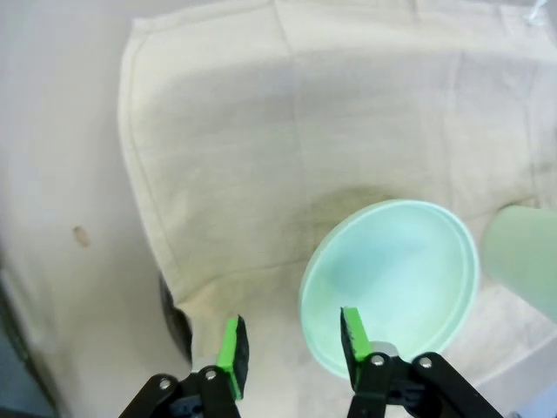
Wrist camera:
Tell me how far it is between the point at (x=279, y=151) and the point at (x=97, y=258).
A) 0.139 metres
B) 0.241 metres
A) 0.139 metres
Estimate the distance between the camera and the point at (x=209, y=194).
A) 0.092 metres
B) 0.047 metres
C) 0.183 metres
C) 0.183 metres
Between the point at (x=170, y=162) and the point at (x=181, y=64), what's the distance?
A) 0.061 metres
B) 0.031 metres
A) 0.061 metres
The point at (x=43, y=121) — depth?
A) 0.715 metres
B) 0.076 metres
C) 0.339 metres
D) 0.161 metres
D) 0.161 metres
How far away does the point at (x=97, y=258) sit from the point where this was shot?
A) 0.187 metres
B) 0.297 metres
A) 0.187 metres
